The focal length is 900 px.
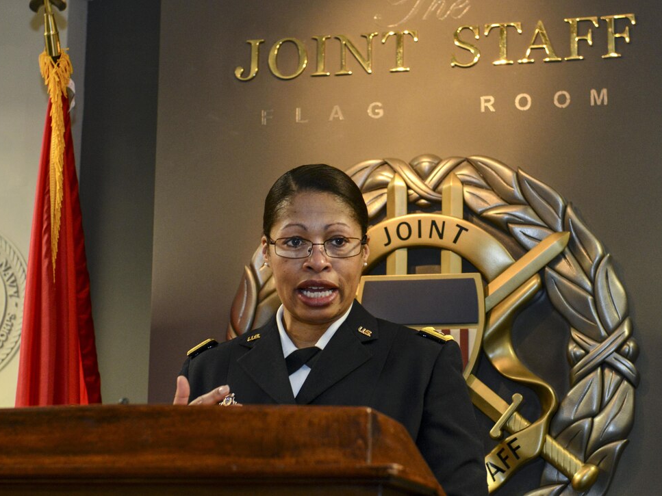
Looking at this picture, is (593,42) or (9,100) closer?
(593,42)

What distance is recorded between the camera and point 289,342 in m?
1.66

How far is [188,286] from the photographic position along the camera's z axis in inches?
117

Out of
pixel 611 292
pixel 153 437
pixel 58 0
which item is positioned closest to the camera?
pixel 153 437

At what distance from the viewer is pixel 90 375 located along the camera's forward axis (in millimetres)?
3108

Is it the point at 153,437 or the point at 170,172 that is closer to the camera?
the point at 153,437

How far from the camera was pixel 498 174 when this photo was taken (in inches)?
109

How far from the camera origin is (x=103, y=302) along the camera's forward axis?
3.39m

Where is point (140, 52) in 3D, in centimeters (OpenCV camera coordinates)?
(-75, -78, 354)

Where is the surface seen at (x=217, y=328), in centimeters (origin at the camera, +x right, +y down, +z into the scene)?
(-37, 26, 291)

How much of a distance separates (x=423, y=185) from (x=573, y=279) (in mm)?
538

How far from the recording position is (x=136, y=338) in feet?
11.0

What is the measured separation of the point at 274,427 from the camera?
0.67 metres

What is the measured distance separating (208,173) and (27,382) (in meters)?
0.92

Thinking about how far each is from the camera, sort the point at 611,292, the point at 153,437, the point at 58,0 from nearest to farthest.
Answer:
the point at 153,437
the point at 611,292
the point at 58,0

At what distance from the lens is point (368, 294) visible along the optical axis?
2736 mm

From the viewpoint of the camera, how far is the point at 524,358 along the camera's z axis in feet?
8.74

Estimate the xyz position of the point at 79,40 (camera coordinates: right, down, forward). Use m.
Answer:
(-0.99, -0.82, 3.52)

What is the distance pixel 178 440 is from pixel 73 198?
266 centimetres

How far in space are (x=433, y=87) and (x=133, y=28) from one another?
53.2 inches

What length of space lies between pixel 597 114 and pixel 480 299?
27.2 inches

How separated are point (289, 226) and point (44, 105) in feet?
6.79

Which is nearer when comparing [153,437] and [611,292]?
[153,437]
